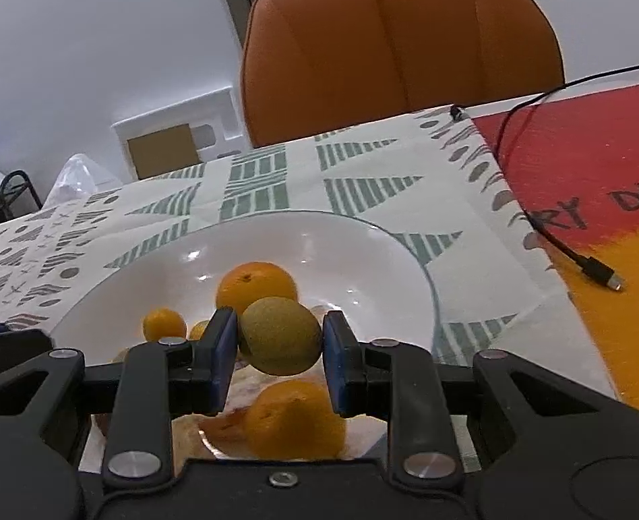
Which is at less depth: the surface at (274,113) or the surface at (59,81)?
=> The surface at (274,113) is nearer.
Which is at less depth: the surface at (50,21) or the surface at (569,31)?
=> The surface at (569,31) is nearer.
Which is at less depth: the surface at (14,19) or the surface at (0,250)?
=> The surface at (0,250) is nearer.
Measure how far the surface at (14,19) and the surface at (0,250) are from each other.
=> roughly 1.47 metres
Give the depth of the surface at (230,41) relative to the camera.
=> Somewhere near 1.53 metres.
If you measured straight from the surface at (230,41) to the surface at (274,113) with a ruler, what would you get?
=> 1.06 metres or so.
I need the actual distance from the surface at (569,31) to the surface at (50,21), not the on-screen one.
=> Around 1.66 metres.
